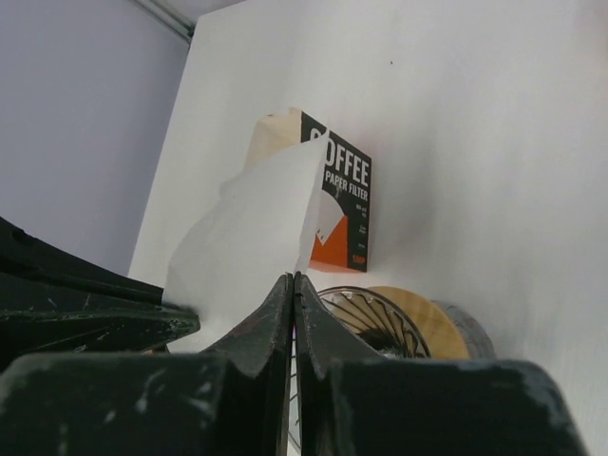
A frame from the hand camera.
Operator: Is the filter at pixel (253, 238) nearer to the camera than point (84, 133), or the other way round?
Robot: the filter at pixel (253, 238)
Operator: For the log: distance between point (125, 355) and the filter at pixel (253, 238)?
Robot: 13.5 cm
Operator: How far does point (337, 248) lie from the point of view of this shot?
Robot: 35.6 cm
Operator: Estimate the distance from the camera to point (333, 180).
Robot: 36.1 cm
